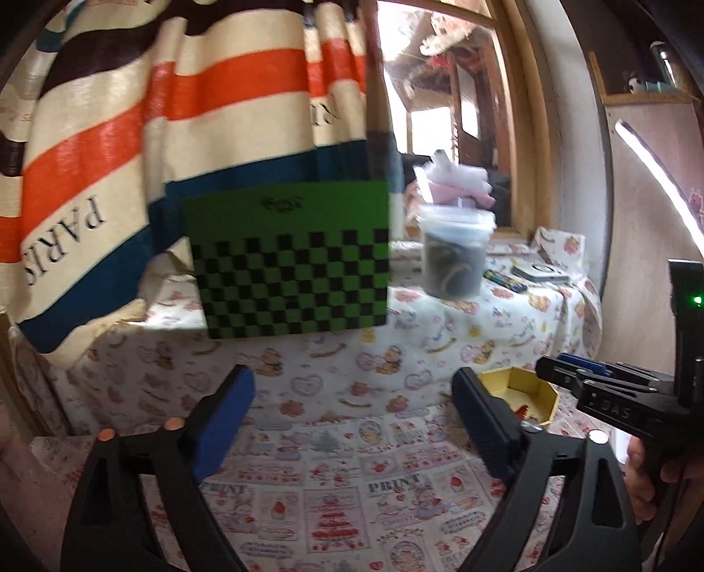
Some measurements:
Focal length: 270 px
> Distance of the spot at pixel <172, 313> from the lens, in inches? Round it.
Estimated at 11 inches.
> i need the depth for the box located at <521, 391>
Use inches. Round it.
12 inches, roughly.
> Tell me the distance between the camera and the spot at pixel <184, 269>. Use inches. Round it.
Somewhere near 9 inches.
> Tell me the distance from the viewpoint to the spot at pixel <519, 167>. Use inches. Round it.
Roughly 16 inches from the viewpoint.
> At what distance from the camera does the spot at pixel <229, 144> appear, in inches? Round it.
Close to 10 inches.
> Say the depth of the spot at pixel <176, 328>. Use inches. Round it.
The spot at pixel <176, 328> sits about 10 inches away.
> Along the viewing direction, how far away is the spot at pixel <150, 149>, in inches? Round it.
Close to 8 inches.
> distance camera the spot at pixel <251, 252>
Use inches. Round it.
About 8 inches from the camera.
